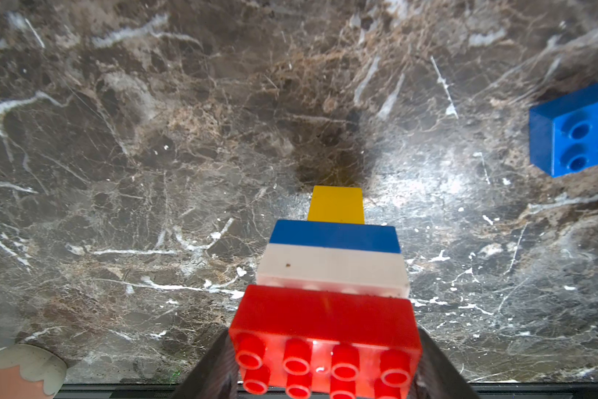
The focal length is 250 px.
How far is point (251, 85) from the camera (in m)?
0.138
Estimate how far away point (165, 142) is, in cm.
16.0
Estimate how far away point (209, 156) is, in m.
0.163
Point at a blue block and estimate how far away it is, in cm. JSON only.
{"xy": [580, 125], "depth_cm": 11.5}
